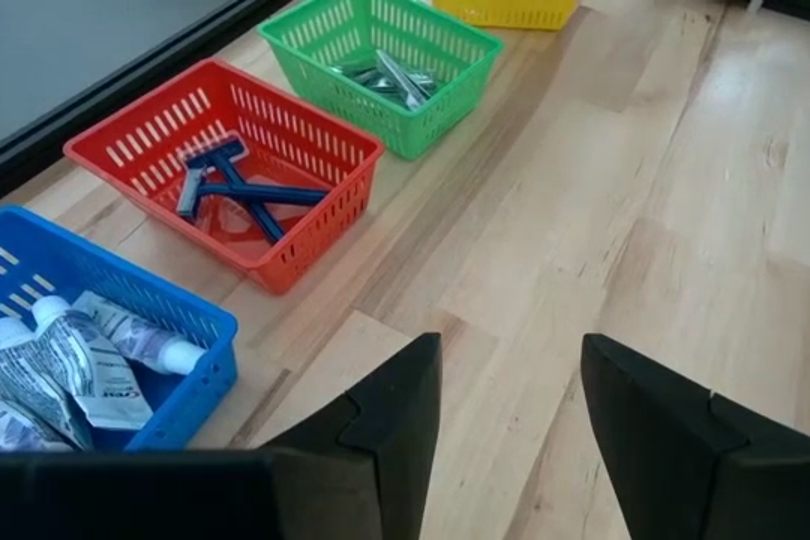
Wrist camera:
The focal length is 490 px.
Q: From the jaws, how far left or right is the dark blue razors at pixel (234, 183)? Roughly is fine.
A: About 16 centimeters to the left, I think.
Q: Could you say whether the small white tubes at pixel (77, 360) or the silvery packets at pixel (380, 75) is closer to the end effector tips?
A: That's the small white tubes.
Q: How far does the hand have to reach forward to get level with the dark blue razors at pixel (234, 183)? Roughly is fine.
A: It's 21 centimeters.
